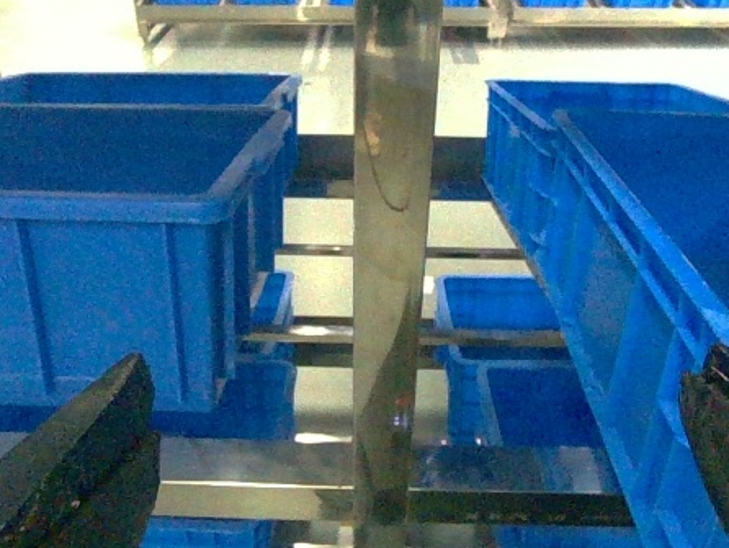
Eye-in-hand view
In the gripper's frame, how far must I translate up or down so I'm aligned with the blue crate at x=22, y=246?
Shift 6.8 in down.
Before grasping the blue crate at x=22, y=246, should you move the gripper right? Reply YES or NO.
NO
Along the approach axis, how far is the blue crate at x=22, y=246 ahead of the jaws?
Around 11.5 in forward.
